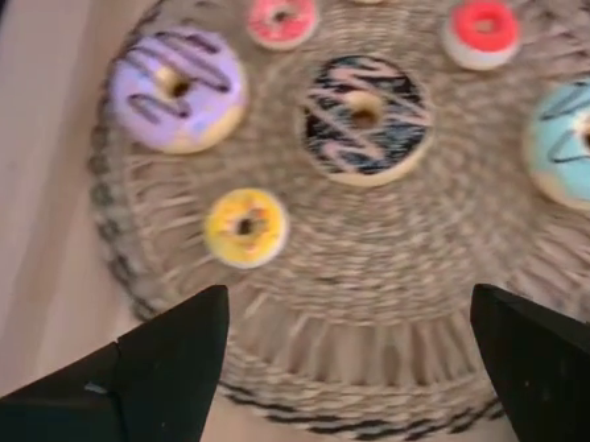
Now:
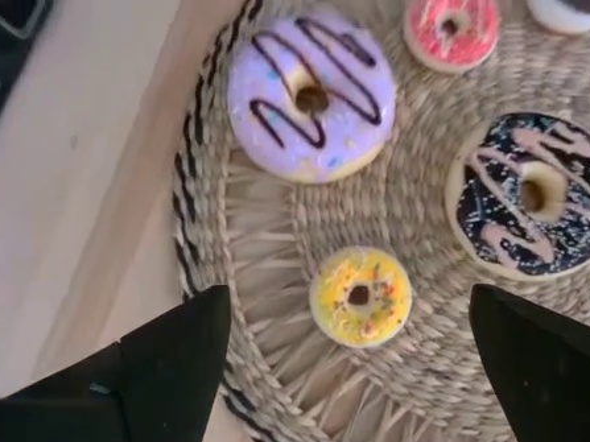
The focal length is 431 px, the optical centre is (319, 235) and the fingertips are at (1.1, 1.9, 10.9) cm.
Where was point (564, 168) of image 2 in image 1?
[376, 89]
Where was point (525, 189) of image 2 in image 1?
[364, 119]
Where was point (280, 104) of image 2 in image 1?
[151, 94]
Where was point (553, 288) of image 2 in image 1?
[410, 191]
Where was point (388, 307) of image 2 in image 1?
[264, 227]
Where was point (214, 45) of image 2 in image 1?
[108, 73]
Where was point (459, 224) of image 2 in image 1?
[305, 149]
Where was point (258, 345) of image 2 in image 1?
[174, 287]
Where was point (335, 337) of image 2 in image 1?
[228, 261]
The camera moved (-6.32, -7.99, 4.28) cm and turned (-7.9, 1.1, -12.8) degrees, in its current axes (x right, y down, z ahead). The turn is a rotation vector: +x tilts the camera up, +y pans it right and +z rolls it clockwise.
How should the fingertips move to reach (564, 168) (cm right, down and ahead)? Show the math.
Match in image 1: (376, 89)
Lens distortion: small
Without the rotation = (376, 89) rotated by (7.9, -1.1, 12.8) degrees = (410, 37)
Shift in x = 410 - 564 = -154 px
Pixels from centre = 410 - 319 = 91 px
Depth = (focal length * move right - pixels from centre * move ahead) / shift = (431 * (-6.32) - 91 * 4.28) / (-154) = (-2723.92 - 389.48) / (-154) = -3113.4 / (-154) = 20.2 cm
Right of the camera = (x - centre x) * depth / focal length = (564 - 319) * 20.2 / 431 = 11.5 cm
Down from the camera = (y - centre y) * depth / focal length = (168 - 235) * 20.2 / 431 = -3.1 cm
From the fingertips = (right, down, depth) - fingertips = (11.5, -3.1, 20.2) - (1.1, 1.9, 10.9) = (10.4, -5.0, 9.3) cm
Between the fingers? no
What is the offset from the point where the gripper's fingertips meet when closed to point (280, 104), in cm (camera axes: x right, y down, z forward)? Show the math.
Match in image 1: (151, 94)
Lens distortion: small
Without the rotation = (151, 94) rotated by (7.9, -1.1, 12.8) degrees = (175, -14)
Shift in y = -14 - 104 = -118 px
Pixels from centre = -14 - 235 = -249 px
Depth = (focal length * move down - pixels from centre * move ahead) / shift = (431 * (-7.99) - (-249) * 4.28) / (-118) = (-3443.69 - (-1065.72)) / (-118) = -2377.97 / (-118) = 20.2 cm
Right of the camera = (x - centre x) * depth / focal length = (280 - 319) * 20.2 / 431 = -1.8 cm
Down from the camera = (y - centre y) * depth / focal length = (104 - 235) * 20.2 / 431 = -6.1 cm
From the fingertips = (right, down, depth) - fingertips = (-1.8, -6.1, 20.2) - (1.1, 1.9, 10.9) = (-2.9, -8.0, 9.3) cm
Between the fingers? no
